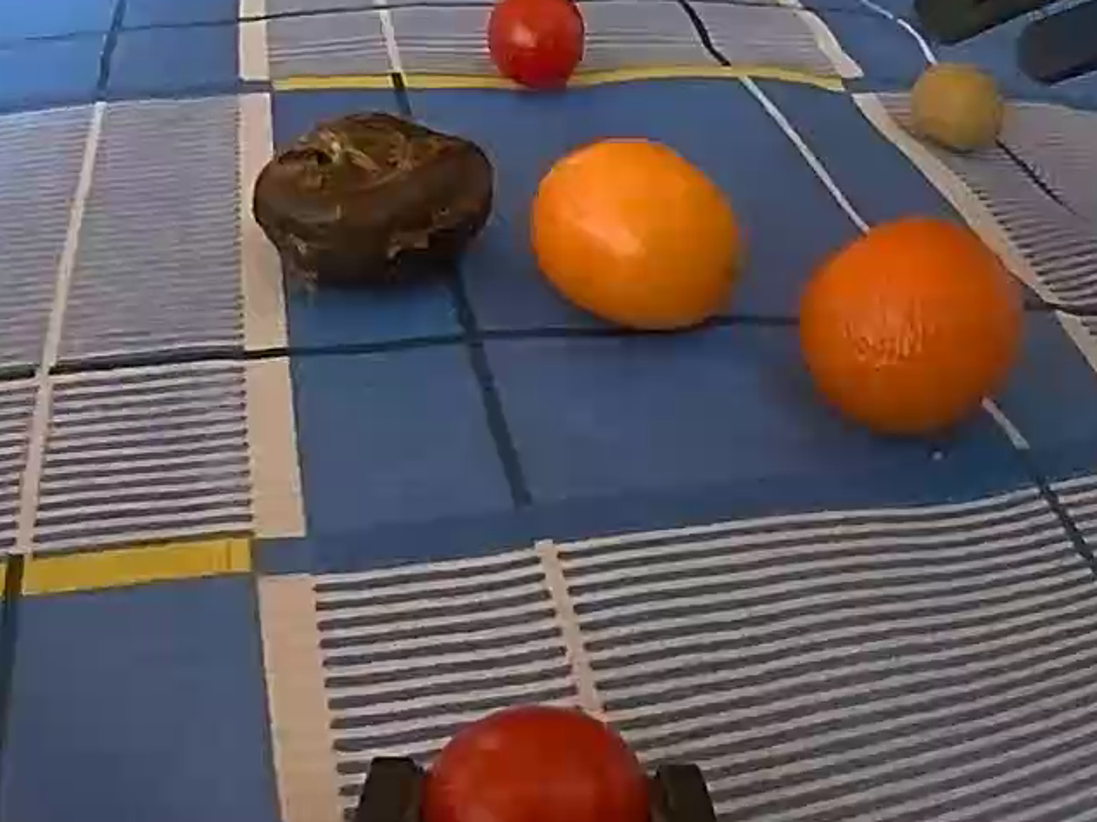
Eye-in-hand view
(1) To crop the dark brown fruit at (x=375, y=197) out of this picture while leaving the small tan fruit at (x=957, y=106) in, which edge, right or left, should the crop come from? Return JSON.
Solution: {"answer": "left"}
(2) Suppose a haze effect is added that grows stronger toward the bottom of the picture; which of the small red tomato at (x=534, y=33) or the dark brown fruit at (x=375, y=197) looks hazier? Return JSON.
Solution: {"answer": "the dark brown fruit"}
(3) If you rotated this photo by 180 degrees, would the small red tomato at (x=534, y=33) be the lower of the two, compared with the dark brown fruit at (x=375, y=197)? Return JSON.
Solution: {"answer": "yes"}
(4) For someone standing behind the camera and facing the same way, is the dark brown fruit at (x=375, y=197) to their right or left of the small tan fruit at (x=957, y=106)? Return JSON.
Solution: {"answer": "left"}
